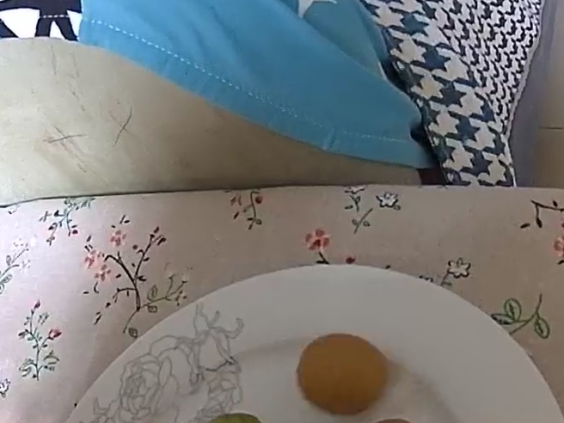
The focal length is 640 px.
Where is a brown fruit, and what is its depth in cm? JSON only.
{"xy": [341, 370], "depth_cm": 21.5}
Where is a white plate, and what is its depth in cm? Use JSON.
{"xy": [222, 355], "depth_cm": 25.5}
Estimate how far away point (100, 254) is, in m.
0.34
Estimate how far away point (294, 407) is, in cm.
23.2
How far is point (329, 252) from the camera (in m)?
0.27
